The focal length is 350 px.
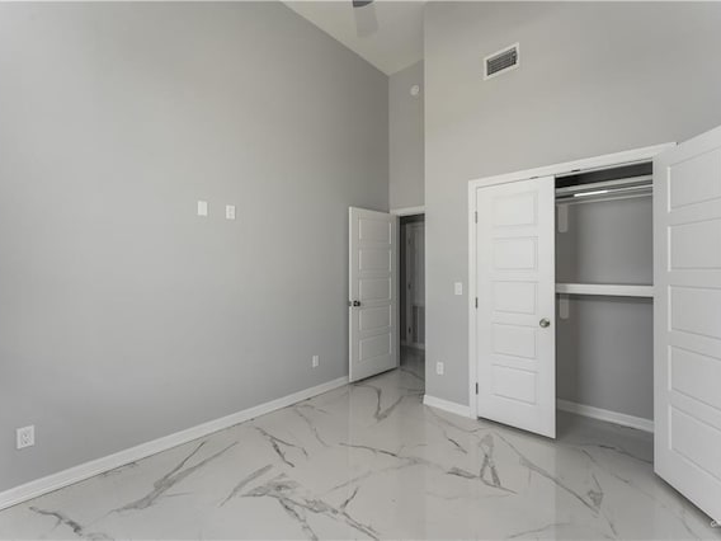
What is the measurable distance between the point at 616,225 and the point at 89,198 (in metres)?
4.25

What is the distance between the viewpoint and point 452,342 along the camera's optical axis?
3429 mm

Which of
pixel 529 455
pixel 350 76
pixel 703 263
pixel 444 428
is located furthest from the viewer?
pixel 350 76

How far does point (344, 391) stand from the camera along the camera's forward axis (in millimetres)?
4072

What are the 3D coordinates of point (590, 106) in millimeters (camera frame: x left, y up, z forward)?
(-1764, 1254, 2581)

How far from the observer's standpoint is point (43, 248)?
233cm

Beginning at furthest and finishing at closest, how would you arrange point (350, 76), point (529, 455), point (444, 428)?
point (350, 76), point (444, 428), point (529, 455)

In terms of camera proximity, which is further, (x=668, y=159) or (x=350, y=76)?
(x=350, y=76)

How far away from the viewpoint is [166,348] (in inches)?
114

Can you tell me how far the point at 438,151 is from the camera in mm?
3538

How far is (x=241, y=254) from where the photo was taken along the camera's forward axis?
11.1 ft

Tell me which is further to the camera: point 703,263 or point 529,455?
point 529,455

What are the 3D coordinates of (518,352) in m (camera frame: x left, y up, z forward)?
(-1.37, -0.71, 2.95)

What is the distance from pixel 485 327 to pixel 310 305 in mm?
1908

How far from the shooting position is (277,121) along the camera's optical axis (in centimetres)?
369

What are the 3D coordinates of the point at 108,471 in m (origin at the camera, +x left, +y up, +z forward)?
(1.75, -1.40, 2.52)

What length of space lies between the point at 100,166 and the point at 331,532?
2784mm

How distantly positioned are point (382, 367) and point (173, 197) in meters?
3.21

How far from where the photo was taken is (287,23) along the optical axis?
12.3 feet

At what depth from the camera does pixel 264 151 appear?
357 centimetres

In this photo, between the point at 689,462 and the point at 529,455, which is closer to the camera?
the point at 689,462

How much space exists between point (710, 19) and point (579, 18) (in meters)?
0.83

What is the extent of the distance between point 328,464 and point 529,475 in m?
1.38
